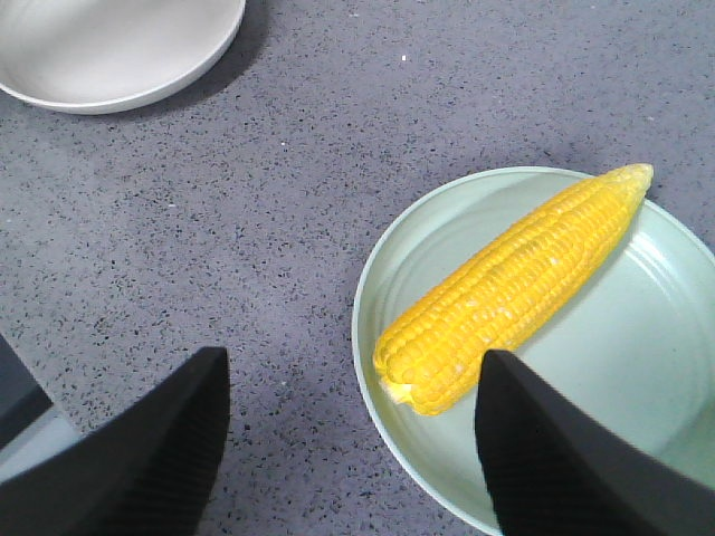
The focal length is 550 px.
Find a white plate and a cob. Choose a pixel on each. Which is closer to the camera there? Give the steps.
White plate: pixel (627, 351), depth ~ 28.9 cm
Cob: pixel (503, 295), depth ~ 25.8 cm
Depths: 25.8 < 28.9
Closer: cob
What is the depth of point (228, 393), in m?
0.117
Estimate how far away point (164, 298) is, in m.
0.317
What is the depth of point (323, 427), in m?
0.281
